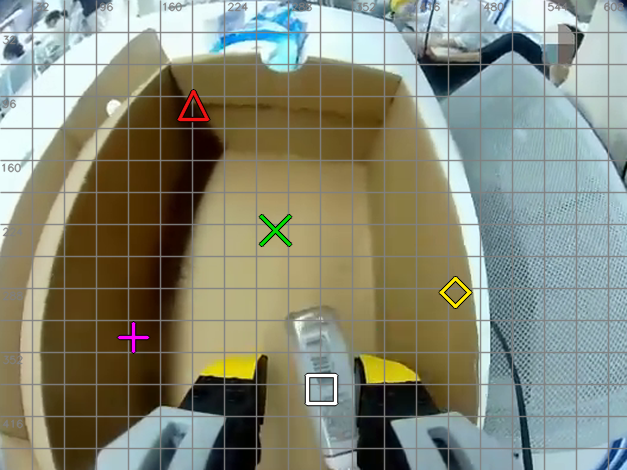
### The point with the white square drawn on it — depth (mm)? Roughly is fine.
~97 mm

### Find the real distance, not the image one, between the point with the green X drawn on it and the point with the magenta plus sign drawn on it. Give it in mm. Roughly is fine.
~115 mm

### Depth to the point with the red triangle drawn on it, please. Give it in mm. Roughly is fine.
~143 mm

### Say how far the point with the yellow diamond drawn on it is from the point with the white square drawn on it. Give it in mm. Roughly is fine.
~71 mm

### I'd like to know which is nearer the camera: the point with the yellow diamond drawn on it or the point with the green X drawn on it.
The point with the yellow diamond drawn on it

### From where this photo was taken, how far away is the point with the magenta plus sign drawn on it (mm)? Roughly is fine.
~105 mm

